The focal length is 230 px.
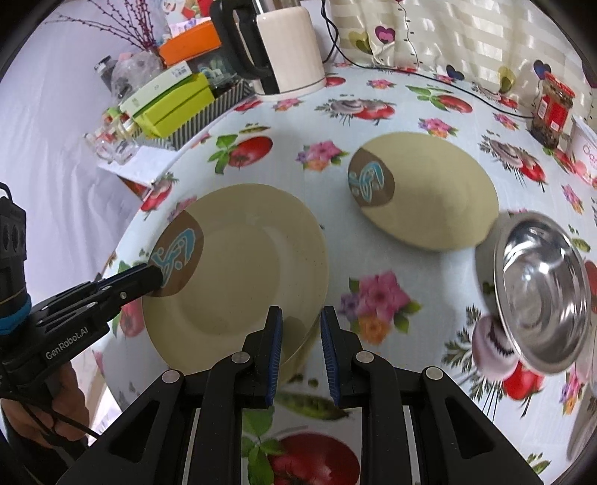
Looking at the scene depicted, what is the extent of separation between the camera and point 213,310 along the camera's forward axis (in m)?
0.169

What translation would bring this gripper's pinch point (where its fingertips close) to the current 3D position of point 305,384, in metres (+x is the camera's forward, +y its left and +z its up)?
(0.014, -0.004, -0.055)

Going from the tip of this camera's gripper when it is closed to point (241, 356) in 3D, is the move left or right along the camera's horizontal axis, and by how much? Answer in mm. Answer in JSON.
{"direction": "left", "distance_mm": 23}

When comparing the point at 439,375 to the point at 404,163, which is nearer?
the point at 439,375

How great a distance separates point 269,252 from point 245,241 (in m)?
0.024

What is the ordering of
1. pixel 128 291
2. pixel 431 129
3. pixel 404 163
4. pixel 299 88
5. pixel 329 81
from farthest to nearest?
pixel 329 81
pixel 299 88
pixel 431 129
pixel 404 163
pixel 128 291

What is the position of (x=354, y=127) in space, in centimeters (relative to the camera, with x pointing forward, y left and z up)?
(26.0, -7.3, 16.5)

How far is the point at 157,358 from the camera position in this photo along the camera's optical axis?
0.587ft

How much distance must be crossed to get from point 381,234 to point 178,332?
0.184 m

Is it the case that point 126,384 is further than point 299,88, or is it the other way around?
point 299,88

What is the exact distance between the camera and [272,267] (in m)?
0.171

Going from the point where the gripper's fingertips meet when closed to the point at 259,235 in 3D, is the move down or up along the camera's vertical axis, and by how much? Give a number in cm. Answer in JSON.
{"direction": "up", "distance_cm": 5.1}

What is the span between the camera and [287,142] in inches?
10.73

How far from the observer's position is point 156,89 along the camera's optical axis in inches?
11.35

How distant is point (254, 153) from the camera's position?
0.279 metres

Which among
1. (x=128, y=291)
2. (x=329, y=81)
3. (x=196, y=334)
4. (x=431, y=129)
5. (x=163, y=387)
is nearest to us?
(x=163, y=387)

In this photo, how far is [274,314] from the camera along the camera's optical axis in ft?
0.388

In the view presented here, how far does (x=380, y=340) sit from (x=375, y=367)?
0.080m

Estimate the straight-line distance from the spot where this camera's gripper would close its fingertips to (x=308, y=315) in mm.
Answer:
10

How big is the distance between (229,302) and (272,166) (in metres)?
0.166

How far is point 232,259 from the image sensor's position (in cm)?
18.2

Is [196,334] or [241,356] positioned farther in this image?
[196,334]

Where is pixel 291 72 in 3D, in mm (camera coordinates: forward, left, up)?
(302, 11, 309)

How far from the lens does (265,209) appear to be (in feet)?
0.594

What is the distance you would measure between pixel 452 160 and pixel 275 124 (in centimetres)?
24.9

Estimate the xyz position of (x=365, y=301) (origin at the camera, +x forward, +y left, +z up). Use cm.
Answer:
(16.1, -4.9, -3.5)

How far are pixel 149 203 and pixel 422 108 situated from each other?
1.466 feet
